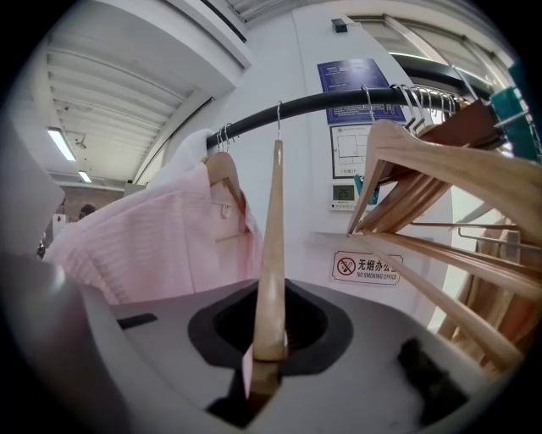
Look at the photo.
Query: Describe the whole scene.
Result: A wide-angle wrist or gripper camera looks up at a black clothes rail in an indoor room with white walls and ceiling lights. Light-coloured clothing and a number of wooden hangers hang from the rail, with one hanger seen edge-on in the middle above the grey and black gripper. Notices and a small device with a display are mounted on the wall behind.
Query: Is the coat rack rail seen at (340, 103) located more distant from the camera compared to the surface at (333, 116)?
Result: No
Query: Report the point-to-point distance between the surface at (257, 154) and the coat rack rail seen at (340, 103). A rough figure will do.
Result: 512 mm
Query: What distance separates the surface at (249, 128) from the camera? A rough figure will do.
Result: 192 mm
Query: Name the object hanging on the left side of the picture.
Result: It is a pale pink garment on a hanger.
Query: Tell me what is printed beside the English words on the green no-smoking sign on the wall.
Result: The no-smoking sign is actually white with red and black markings, and it has a crossed-out cigarette symbol and Chinese characters along with the English words.
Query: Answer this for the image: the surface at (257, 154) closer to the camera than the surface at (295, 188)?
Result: No
